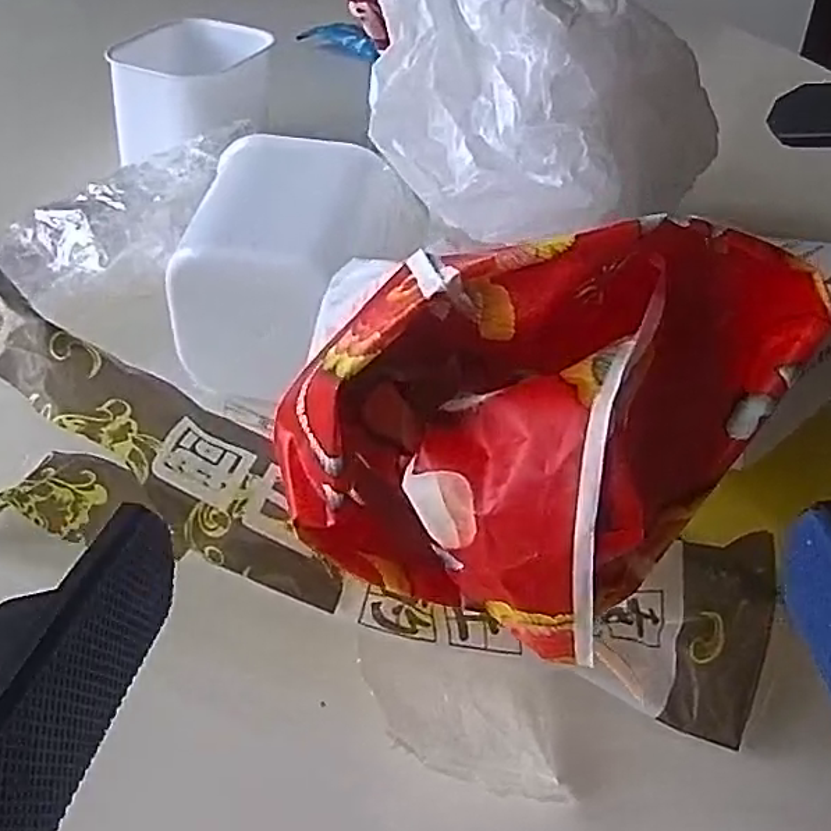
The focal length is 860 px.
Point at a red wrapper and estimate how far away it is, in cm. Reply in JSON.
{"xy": [549, 402], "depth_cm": 13.7}
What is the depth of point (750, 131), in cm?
45.4
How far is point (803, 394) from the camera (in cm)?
19.2
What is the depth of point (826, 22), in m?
1.834
